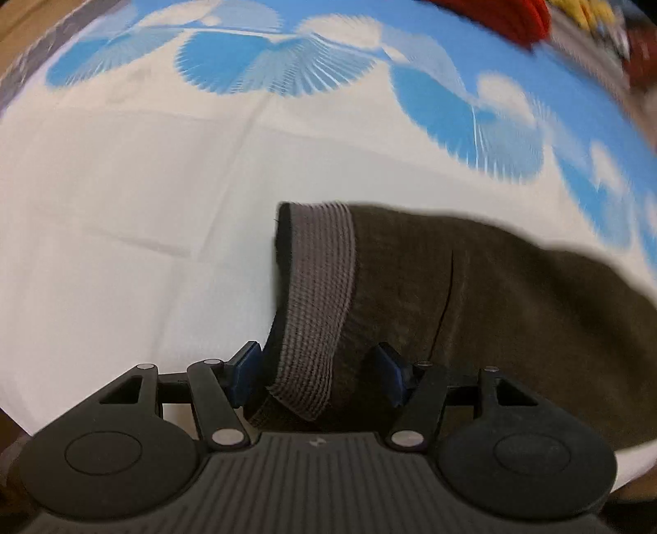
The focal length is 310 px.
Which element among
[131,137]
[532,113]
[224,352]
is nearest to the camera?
[224,352]

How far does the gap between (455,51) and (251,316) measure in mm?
575

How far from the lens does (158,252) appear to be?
229 mm

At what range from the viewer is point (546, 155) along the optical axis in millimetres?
350

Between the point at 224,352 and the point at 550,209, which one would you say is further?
the point at 550,209

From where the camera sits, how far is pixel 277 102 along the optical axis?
296mm

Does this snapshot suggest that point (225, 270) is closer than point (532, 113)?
Yes

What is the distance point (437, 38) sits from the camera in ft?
1.38

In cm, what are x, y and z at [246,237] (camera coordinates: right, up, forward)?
(-5.9, 3.3, 24.4)

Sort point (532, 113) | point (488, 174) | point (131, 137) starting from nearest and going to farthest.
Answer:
point (131, 137)
point (488, 174)
point (532, 113)

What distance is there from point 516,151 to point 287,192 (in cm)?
32.5

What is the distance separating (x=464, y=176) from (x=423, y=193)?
0.217ft

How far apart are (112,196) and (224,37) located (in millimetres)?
296

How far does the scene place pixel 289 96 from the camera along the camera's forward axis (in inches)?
11.87

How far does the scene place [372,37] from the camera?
0.38 meters

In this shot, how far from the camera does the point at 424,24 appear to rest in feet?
1.43

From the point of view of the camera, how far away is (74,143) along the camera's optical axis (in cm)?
24.9

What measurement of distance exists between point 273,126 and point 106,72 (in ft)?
0.97

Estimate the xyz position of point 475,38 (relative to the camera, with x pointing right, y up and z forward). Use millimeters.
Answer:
(347, 533, 461)

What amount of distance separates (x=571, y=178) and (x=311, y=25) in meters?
0.48

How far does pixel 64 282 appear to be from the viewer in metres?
0.21

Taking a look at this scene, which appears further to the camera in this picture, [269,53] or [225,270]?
[269,53]

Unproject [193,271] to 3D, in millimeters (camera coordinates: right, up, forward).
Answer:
(-99, 6, 229)
